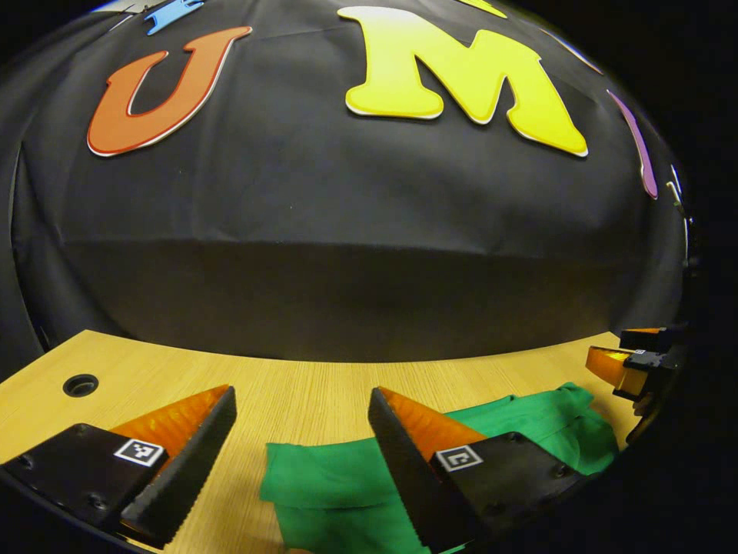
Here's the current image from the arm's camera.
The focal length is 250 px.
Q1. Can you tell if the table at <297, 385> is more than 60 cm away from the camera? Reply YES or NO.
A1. NO

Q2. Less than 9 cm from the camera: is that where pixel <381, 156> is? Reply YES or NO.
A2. NO

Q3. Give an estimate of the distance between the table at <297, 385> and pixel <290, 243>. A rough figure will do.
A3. 19 cm

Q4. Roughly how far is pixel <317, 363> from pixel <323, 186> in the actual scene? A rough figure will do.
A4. Around 25 cm.

